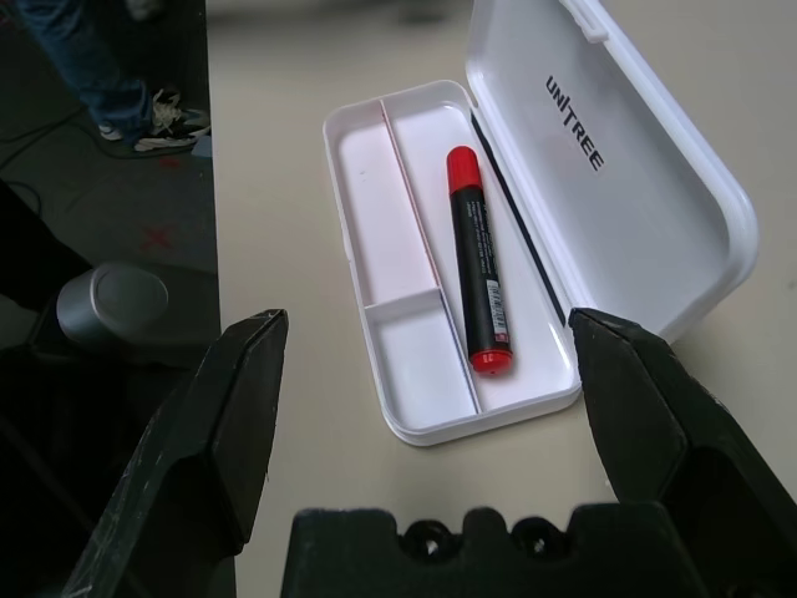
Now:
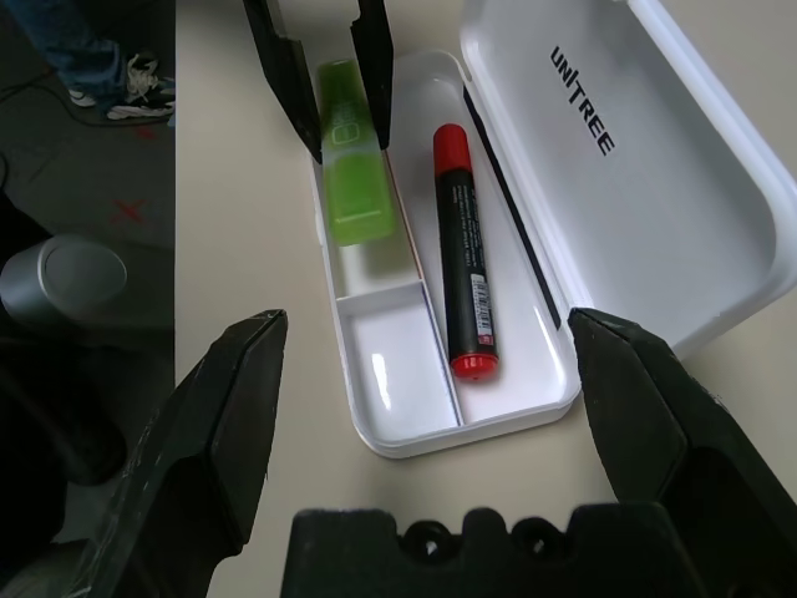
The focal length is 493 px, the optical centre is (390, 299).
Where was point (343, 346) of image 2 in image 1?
[372, 349]
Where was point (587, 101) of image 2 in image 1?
[578, 123]
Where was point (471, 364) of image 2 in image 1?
[489, 359]
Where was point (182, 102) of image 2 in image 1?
[216, 133]
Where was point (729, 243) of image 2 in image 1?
[697, 242]
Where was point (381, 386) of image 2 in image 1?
[407, 383]
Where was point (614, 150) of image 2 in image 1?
[603, 165]
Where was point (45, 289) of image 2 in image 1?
[97, 312]
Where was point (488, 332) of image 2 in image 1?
[503, 330]
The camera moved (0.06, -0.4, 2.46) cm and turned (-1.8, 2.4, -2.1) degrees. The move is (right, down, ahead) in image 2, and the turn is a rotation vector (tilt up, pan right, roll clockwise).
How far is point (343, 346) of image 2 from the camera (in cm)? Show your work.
Same point in image 1: (372, 349)
Lens distortion: small
With the camera's turn undone = (372, 349) rotated by (1.8, -2.4, 2.1) degrees = (350, 332)
Parallax in y = 332 - 346 = -14 px
Pixels from centre = 332 - 299 = 33 px
Depth = (focal length * move down - pixels from centre * move ahead) / parallax = (493 * (-0.4) - 33 * 2.46) / (-14) = (-197.2 - 81.18) / (-14) = -278.38 / (-14) = 19.9 cm
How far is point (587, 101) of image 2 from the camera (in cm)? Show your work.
Same point in image 1: (578, 123)
Lens distortion: small
With the camera's turn undone = (578, 123) rotated by (1.8, -2.4, 2.1) degrees = (563, 115)
Parallax in x = 563 - 587 = -24 px
Pixels from centre = 563 - 390 = 173 px
Depth = (focal length * move right - pixels from centre * move ahead) / parallax = (493 * 0.06 - 173 * 2.46) / (-24) = (29.58 - 425.58) / (-24) = -396 / (-24) = 16.5 cm
